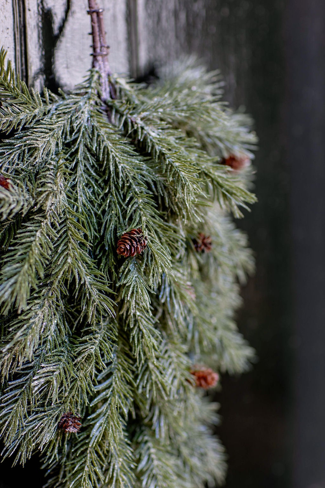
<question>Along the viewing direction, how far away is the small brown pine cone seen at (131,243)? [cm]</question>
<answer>30.6 centimeters</answer>
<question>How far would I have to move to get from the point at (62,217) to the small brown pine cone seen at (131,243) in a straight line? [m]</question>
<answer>0.050 meters</answer>
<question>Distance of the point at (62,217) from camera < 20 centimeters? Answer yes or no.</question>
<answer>no</answer>
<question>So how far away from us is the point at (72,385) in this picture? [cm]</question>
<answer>31.5 centimeters</answer>
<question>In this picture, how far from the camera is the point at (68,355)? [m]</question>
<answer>0.316 meters</answer>
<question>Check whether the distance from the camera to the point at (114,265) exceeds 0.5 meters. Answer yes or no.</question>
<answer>no</answer>
